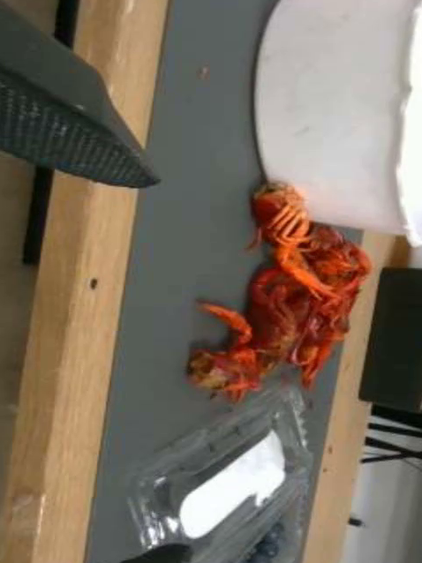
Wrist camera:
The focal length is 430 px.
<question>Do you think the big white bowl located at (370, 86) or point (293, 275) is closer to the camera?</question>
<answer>the big white bowl located at (370, 86)</answer>
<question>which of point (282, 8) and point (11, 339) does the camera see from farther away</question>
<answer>point (11, 339)</answer>
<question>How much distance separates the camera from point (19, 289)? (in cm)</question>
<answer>about 119.0 cm</answer>
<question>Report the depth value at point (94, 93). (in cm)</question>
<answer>about 9.2 cm</answer>
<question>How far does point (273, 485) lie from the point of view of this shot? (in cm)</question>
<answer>about 36.1 cm</answer>
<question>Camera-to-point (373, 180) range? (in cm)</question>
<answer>about 30.9 cm</answer>
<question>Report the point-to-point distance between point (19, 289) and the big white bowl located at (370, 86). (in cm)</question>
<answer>about 103.1 cm</answer>
